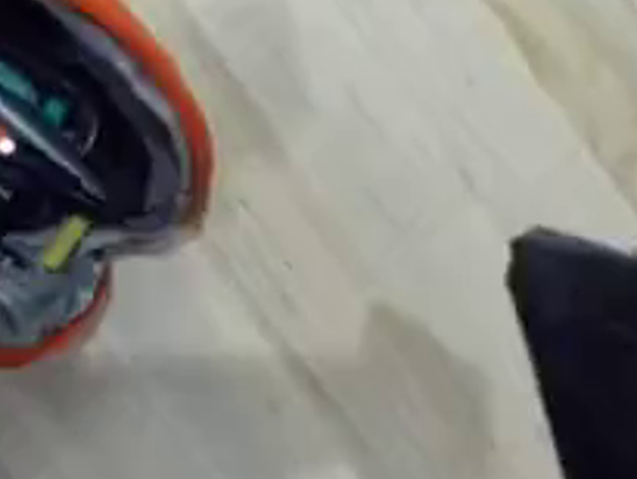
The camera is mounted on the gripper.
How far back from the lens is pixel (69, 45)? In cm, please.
34.7 centimeters
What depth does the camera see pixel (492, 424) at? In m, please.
0.407 meters
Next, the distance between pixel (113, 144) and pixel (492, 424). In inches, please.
6.6 inches
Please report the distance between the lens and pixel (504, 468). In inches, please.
16.0 inches
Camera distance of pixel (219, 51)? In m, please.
0.391 meters
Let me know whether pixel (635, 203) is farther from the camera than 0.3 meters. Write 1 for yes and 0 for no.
1
